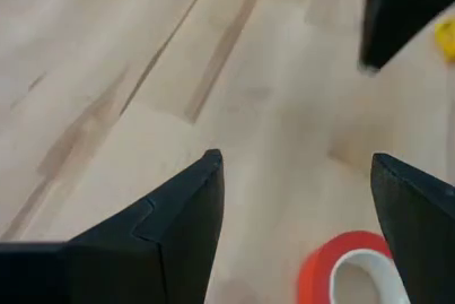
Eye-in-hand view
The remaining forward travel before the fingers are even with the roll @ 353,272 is 66 mm.
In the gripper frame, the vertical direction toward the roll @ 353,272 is down.
